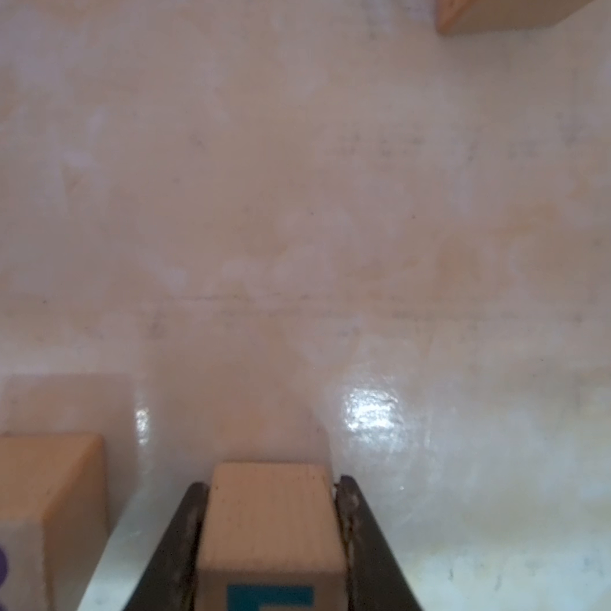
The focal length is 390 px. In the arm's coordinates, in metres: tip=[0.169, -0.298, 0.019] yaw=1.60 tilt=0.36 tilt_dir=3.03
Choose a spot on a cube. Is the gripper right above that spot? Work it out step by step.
Cube: at (270, 568)
Going straight down, the gripper lands at: (262, 498)
Gap right in the image ≈ 0.000 m
Gap up in the image ≈ 0.006 m (measured parallel to the ground, though from here the point appears below the landing spot)
Image right, in the arm's axes = (cos(yaw), sin(yaw)) = (cos(1.60), sin(1.60)) = (-0.029, 1.000)
Image up, in the arm's axes = (-sin(yaw), cos(yaw)) = (-1.000, -0.029)
Move = gap right × image right + gap up × image up = 0.000 × (-0.029, 1.000) + 0.006 × (-1.000, -0.029) = (-0.006, 0.000) m
Target = tip + move = (0.169, -0.298) + (-0.006, 0.000) = (0.163, -0.298) m
Length of the move = √((-0.006)² + 0.000²) = 0.006 m
Lined up (within 0.02 m)? 0.006 < 0.02, so yes
